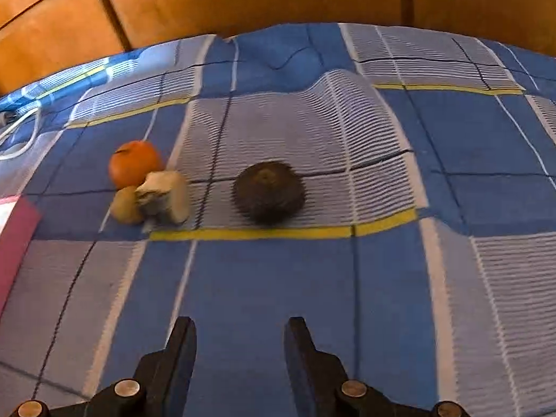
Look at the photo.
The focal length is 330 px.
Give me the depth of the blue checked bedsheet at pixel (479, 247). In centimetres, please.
Its depth is about 14.8 cm.
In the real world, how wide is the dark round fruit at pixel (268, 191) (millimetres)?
Roughly 40 mm.
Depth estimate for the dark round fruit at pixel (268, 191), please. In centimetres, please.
18.3 cm or so.
